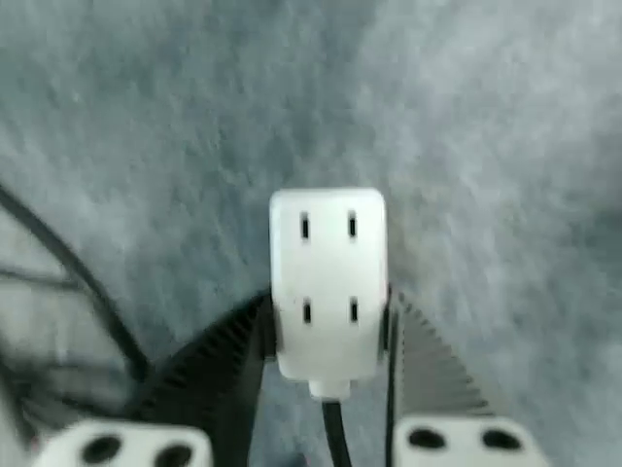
- the surface at (26, 79) z-depth: 13.2 cm
- the grey worktop at (505, 146) z-depth: 12.0 cm
- the surface at (116, 98) z-depth: 13.0 cm
